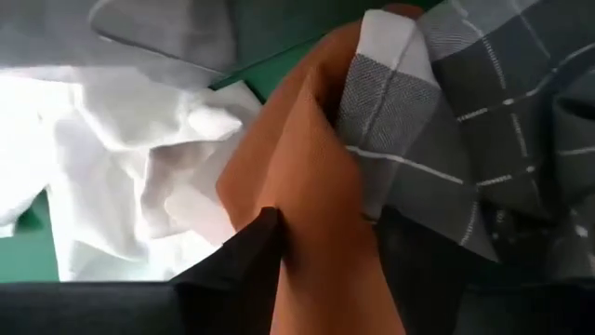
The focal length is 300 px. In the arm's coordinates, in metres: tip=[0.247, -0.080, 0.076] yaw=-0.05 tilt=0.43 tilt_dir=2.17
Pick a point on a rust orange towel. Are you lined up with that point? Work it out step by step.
Rust orange towel: at (321, 186)
Going straight down, the gripper lands at: (328, 223)
Offset right in the picture ≈ 0.000 m
Offset up in the picture ≈ 0.014 m
Picture right, in the arm's axes = (cos(yaw), sin(yaw)) = (cos(-0.05), sin(-0.05)) = (0.999, -0.050)
Picture up, in the arm's axes = (-sin(yaw), cos(yaw)) = (0.050, 0.999)
Move = offset right · picture right + offset up · picture up = 0.000 · (0.999, -0.050) + 0.014 · (0.050, 0.999) = (0.001, 0.014) m
Goal = tip + move = (0.247, -0.080) + (0.001, 0.014) = (0.248, -0.066) m
Length of the move = √(0.001² + 0.014²) = 0.014 m
Lined up (within 0.02 m)? 0.014 < 0.02, so yes
